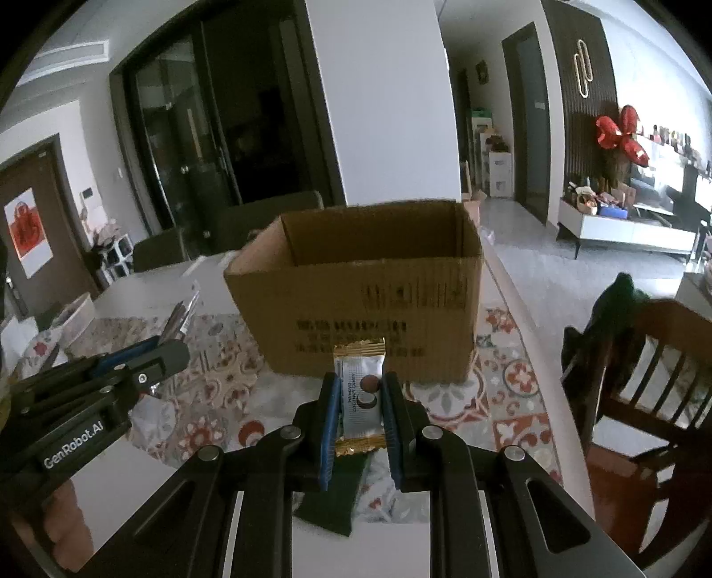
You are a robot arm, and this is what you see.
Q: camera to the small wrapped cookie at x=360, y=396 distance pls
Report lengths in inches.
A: 4.5 in
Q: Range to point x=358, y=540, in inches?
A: 6.4 in
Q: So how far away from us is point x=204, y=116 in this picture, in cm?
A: 117.9 cm
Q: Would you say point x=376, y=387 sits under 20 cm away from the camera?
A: Yes
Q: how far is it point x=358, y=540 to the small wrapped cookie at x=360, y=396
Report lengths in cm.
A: 15.9 cm
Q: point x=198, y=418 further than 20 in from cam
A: No
